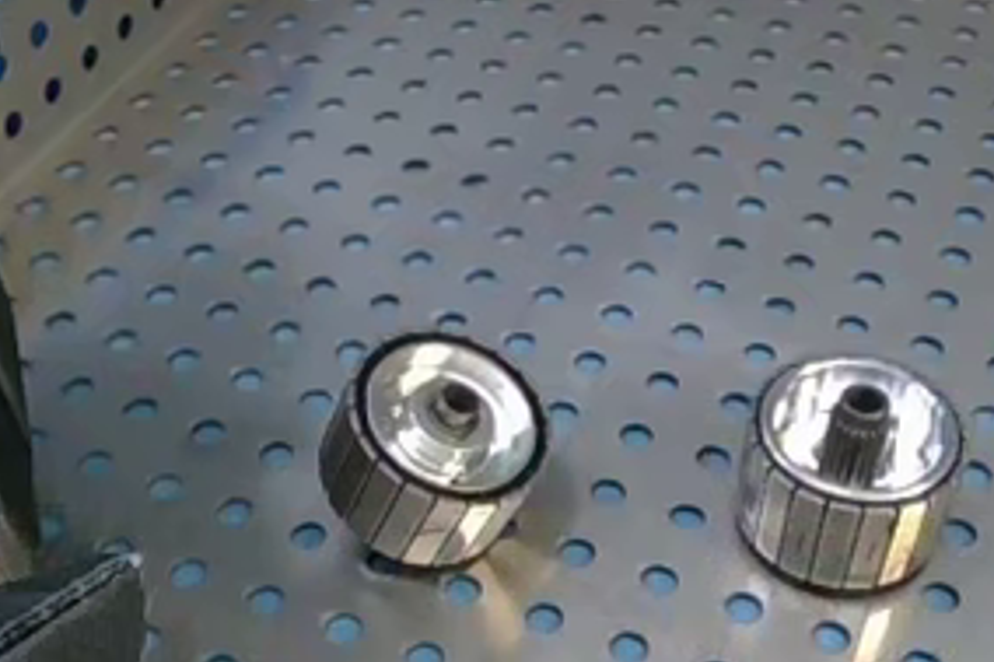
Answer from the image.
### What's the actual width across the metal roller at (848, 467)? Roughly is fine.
3 cm wide.

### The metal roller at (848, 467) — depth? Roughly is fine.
That's 23 cm.

